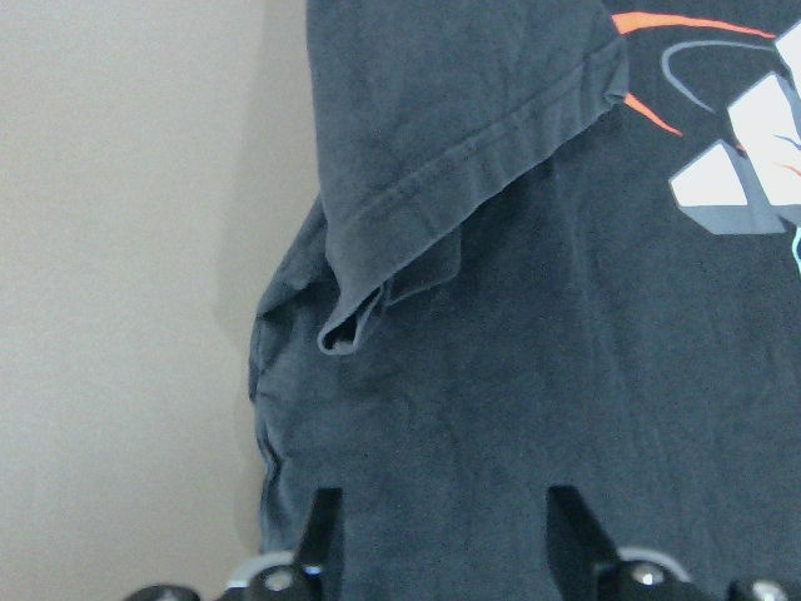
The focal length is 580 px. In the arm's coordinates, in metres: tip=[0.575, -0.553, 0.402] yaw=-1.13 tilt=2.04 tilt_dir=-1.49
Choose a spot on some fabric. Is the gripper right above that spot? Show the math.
Fabric: at (535, 288)
Where the gripper would land: (448, 510)
Error right in the picture ≈ 0.083 m
Error up in the picture ≈ -0.079 m, after correcting for the viewing angle (in raw pixels, the point is above the landing spot)
Picture right, in the arm's axes = (cos(yaw), sin(yaw)) = (cos(-1.13), sin(-1.13)) = (0.427, -0.904)
Picture up, in the arm's axes = (-sin(yaw), cos(yaw)) = (0.904, 0.427)
Move = error right × picture right + error up × picture up = 0.083 × (0.427, -0.904) + (-0.079) × (0.904, 0.427) = (-0.036, -0.109) m
Target = tip + move = (0.575, -0.553) + (-0.036, -0.109) = (0.539, -0.662) m
Length of the move = √((-0.036)² + (-0.109)²) = 0.115 m
Lined up (within 0.02 m)? 0.115 ≥ 0.02, so no
